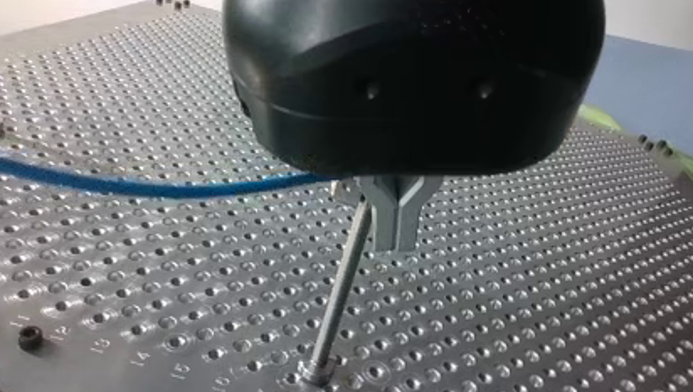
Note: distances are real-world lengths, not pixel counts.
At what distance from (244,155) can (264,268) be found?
0.487 ft

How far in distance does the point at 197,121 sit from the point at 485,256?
11.00 inches

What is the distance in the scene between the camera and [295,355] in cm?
26.2

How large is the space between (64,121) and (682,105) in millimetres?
945

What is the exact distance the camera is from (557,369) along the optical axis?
0.300 metres

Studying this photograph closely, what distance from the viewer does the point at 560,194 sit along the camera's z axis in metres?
0.531

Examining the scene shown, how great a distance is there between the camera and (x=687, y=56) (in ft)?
3.152

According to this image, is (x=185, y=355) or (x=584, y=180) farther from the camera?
(x=584, y=180)

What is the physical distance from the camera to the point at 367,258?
1.152 feet

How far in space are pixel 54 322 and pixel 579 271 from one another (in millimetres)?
361

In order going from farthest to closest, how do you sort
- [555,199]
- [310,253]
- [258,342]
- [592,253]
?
[555,199], [592,253], [310,253], [258,342]

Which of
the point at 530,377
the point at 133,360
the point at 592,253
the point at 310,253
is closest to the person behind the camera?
the point at 133,360

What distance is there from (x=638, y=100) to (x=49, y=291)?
0.984m

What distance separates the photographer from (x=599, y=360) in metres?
0.316

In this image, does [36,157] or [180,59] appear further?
[180,59]

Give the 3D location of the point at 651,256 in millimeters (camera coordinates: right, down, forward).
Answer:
(275, 55, 458)

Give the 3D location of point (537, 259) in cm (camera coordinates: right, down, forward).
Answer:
(15.2, 5.1, 40.4)

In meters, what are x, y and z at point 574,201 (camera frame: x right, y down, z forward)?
(0.234, 0.005, 0.524)

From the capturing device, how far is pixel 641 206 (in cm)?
55.8

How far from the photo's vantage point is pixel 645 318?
368mm

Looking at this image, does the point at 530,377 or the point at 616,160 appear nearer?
the point at 530,377

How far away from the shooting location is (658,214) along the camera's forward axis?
1.795 feet

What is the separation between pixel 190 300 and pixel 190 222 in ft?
0.233
